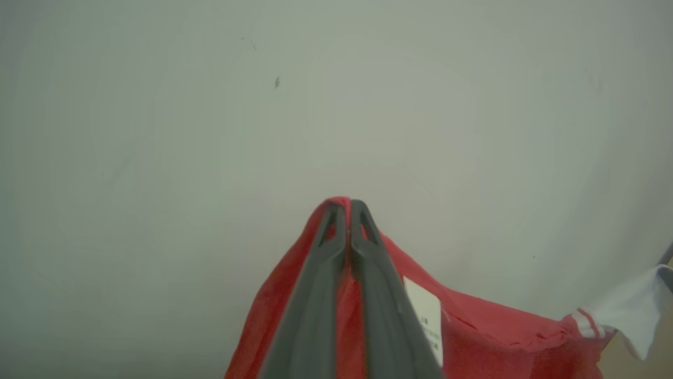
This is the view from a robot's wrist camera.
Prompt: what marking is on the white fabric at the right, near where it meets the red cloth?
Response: a red stripe

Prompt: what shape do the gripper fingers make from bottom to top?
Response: They taper from a wide base to a narrow tip.

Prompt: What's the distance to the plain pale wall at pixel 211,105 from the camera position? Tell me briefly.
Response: Looks like 22.5 centimeters.

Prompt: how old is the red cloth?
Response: can't tell from the photo

